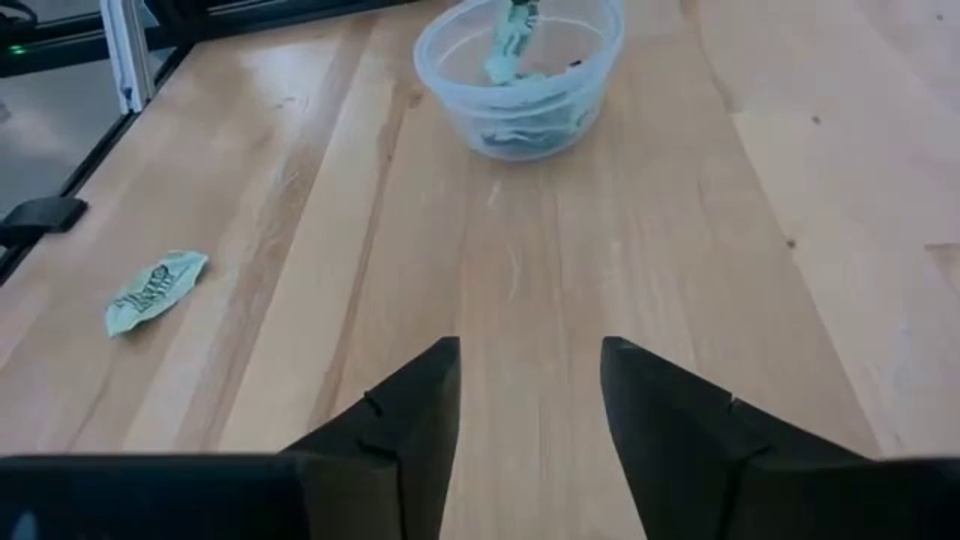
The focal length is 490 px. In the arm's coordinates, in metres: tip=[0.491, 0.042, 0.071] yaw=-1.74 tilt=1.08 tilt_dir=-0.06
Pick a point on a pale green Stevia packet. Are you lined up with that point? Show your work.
Pale green Stevia packet: at (515, 35)
Spot straight below the gripper: (556, 462)
Offset right in the picture: about 0.003 m
Offset up in the picture: about 0.206 m
Picture right, in the arm's axes = (cos(yaw), sin(yaw)) = (cos(-1.74), sin(-1.74)) = (-0.168, -0.986)
Picture up, in the arm's axes = (-sin(yaw), cos(yaw)) = (0.986, -0.168)
Move = offset right * picture right + offset up * picture up = 0.003 * (-0.168, -0.986) + 0.206 * (0.986, -0.168) = (0.203, -0.038) m
Target = tip + move = (0.491, 0.042) + (0.203, -0.038) = (0.694, 0.004) m
Distance to move = sqrt(0.203^2 + (-0.038)^2) = 0.207 m
Lined up (within 0.02 m)? 0.207 >= 0.02, so no
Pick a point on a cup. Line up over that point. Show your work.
Cup: at (519, 92)
Spot straight below the gripper: (556, 462)
Offset right in the picture: about 0.002 m
Offset up in the picture: about 0.141 m
Picture right, in the arm's axes = (cos(yaw), sin(yaw)) = (cos(-1.74), sin(-1.74)) = (-0.168, -0.986)
Picture up, in the arm's axes = (-sin(yaw), cos(yaw)) = (0.986, -0.168)
Move = offset right * picture right + offset up * picture up = 0.002 * (-0.168, -0.986) + 0.141 * (0.986, -0.168) = (0.139, -0.026) m
Target = tip + move = (0.491, 0.042) + (0.139, -0.026) = (0.630, 0.016) m
Distance to move = sqrt(0.139^2 + (-0.026)^2) = 0.141 m
Lined up before the move (within 0.02 m)? 0.141 >= 0.02, so no
